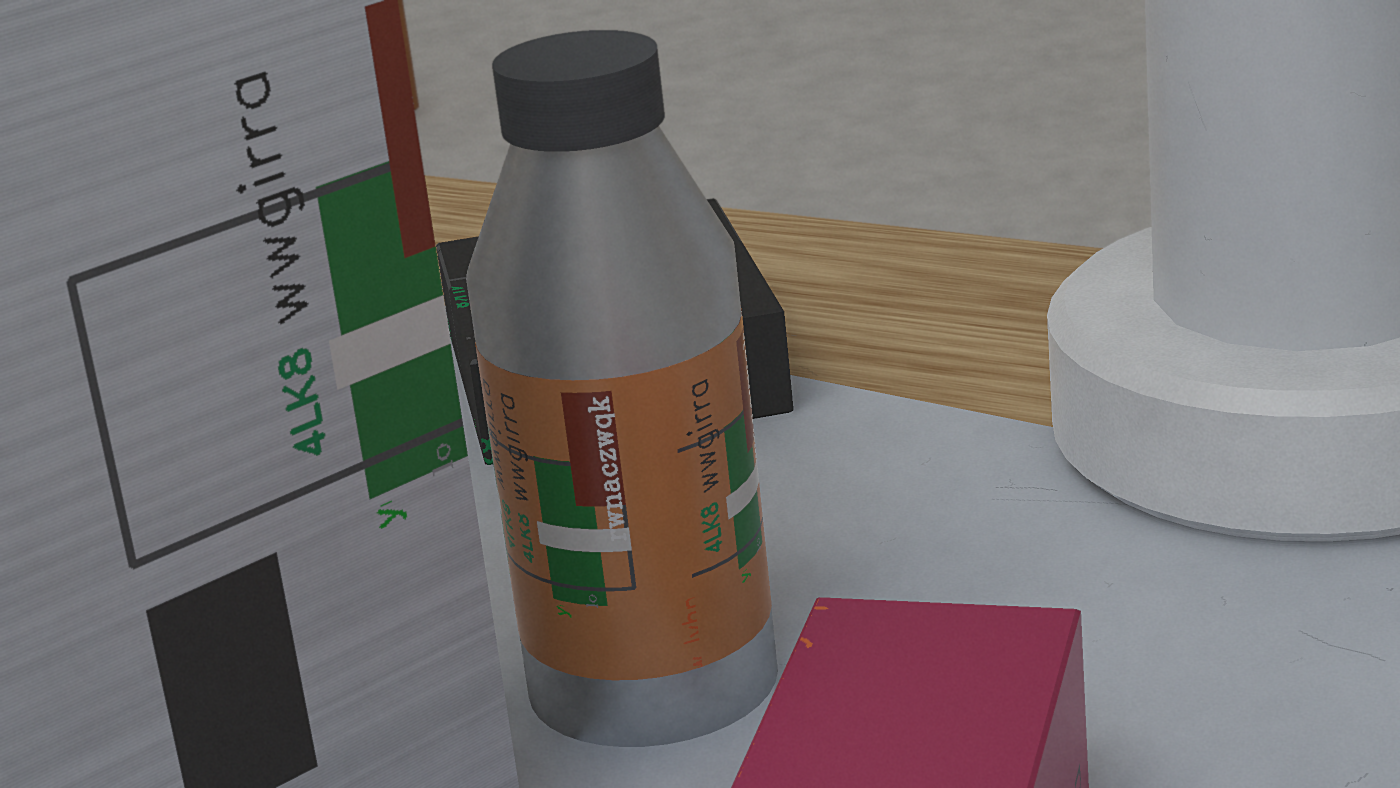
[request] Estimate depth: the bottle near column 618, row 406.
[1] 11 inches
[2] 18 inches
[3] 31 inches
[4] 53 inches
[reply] 2
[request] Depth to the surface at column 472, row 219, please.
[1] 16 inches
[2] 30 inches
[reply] 2
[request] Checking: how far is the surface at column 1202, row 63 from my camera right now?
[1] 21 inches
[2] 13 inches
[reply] 1
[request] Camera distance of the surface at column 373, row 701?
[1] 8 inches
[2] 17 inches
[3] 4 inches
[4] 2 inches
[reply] 2
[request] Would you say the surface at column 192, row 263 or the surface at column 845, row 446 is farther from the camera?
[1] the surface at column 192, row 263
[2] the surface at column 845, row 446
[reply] 2
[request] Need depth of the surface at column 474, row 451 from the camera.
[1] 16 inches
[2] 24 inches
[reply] 2
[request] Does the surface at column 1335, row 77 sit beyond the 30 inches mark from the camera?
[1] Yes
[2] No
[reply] 2
